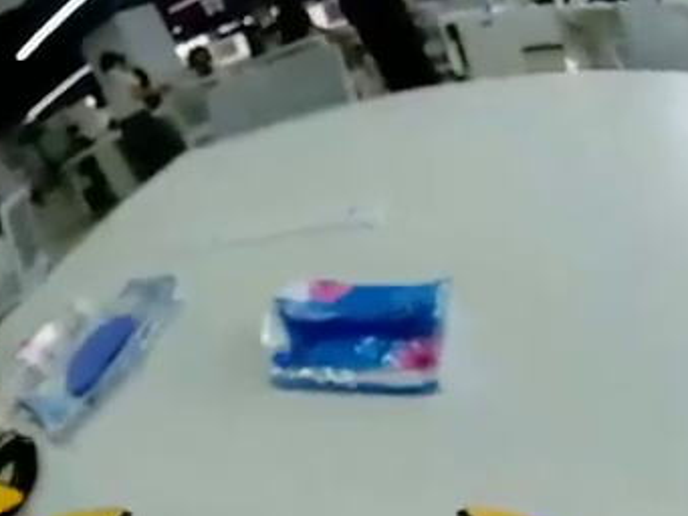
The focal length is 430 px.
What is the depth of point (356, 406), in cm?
27.8
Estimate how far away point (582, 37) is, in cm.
215.3
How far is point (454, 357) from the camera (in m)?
0.273
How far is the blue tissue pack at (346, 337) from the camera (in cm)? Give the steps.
Actual span: about 13.3 cm
Edges: (263, 337), (442, 337)
Span in pixels = 442 - 263 = 179 px
Distance = focal length * actual span / span in pixels = 430 * 13.3 / 179 = 31.9 cm
